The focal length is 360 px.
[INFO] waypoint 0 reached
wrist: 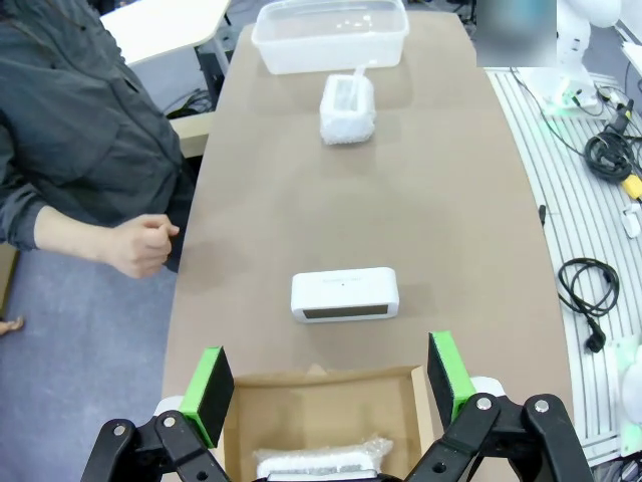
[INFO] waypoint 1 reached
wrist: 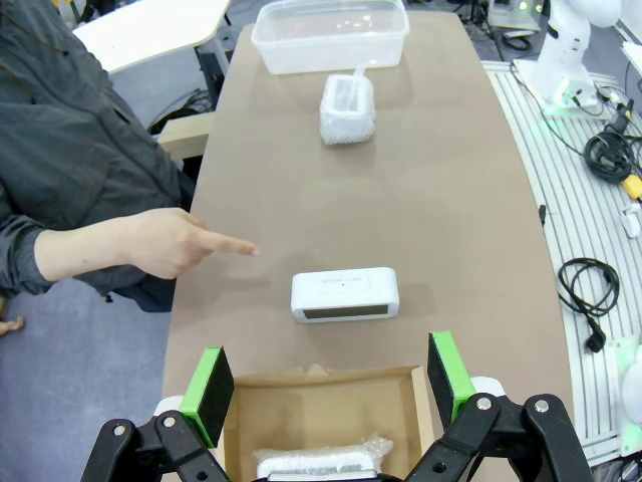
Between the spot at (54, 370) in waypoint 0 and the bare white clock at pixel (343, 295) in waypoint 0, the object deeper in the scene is the spot at (54, 370) in waypoint 0.
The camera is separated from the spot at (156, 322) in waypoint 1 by 60.2 in.
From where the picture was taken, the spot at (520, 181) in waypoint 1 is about 22.4 in away.
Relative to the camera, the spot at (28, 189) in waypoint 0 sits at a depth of 17.9 in.
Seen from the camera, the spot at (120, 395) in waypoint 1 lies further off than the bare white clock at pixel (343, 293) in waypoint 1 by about 37.3 in.
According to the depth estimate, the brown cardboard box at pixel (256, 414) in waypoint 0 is 17.9 in from the camera.
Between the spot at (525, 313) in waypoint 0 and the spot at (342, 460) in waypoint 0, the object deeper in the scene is the spot at (525, 313) in waypoint 0.
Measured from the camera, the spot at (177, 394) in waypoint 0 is 18.8 in away.
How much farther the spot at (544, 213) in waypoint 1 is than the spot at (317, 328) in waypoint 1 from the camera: 6.0 in.
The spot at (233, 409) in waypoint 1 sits 17.3 in from the camera.
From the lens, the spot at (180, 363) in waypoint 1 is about 19.7 in away.
